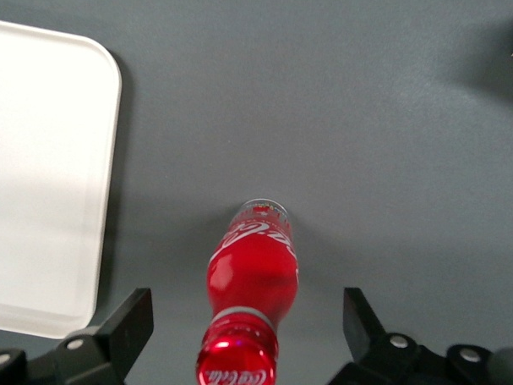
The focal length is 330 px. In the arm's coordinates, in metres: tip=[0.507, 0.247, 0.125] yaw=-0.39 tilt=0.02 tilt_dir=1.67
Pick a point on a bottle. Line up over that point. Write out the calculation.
Bottle: at (253, 284)
Going straight down, the gripper lands at: (244, 294)
Offset right in the image ≈ 0.004 m
Offset up in the image ≈ 0.005 m
Image right, in the arm's axes = (cos(yaw), sin(yaw)) = (cos(-0.39), sin(-0.39)) = (0.925, -0.380)
Image up, in the arm's axes = (-sin(yaw), cos(yaw)) = (0.380, 0.925)
Move = offset right · image right + offset up · image up = 0.004 · (0.925, -0.380) + 0.005 · (0.380, 0.925) = (0.006, 0.003) m
Target = tip + move = (0.507, 0.247) + (0.006, 0.003) = (0.513, 0.250) m
Distance to move = √(0.006² + 0.003²) = 0.007 m
Lined up already (within 0.02 m)? 0.007 < 0.02, so yes
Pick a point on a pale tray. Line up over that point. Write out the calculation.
Pale tray: at (41, 173)
Going straight down, the gripper lands at: (244, 294)
Offset right in the image ≈ -0.189 m
Offset up in the image ≈ 0.050 m
Image right, in the arm's axes = (cos(yaw), sin(yaw)) = (cos(-0.39), sin(-0.39)) = (0.925, -0.380)
Image up, in the arm's axes = (-sin(yaw), cos(yaw)) = (0.380, 0.925)
Move = offset right · image right + offset up · image up = -0.189 · (0.925, -0.380) + 0.050 · (0.380, 0.925) = (-0.156, 0.118) m
Target = tip + move = (0.507, 0.247) + (-0.156, 0.118) = (0.351, 0.365) m
Distance to move = √((-0.156)² + 0.118²) = 0.196 m
Lined up already (within 0.02 m)? 0.196 ≥ 0.02, so no
